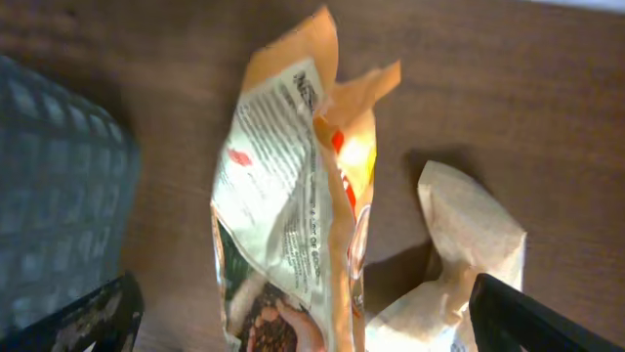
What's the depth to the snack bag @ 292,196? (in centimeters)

Estimated at 16.8 centimeters.

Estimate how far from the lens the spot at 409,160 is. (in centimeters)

30.4 centimeters or so.

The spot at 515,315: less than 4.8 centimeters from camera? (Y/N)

N

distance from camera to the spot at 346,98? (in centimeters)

Approximately 13.4 centimeters.

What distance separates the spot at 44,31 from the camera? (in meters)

Its depth is about 0.336 meters.

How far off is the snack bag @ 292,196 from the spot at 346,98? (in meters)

Roughly 0.060 meters in a straight line.

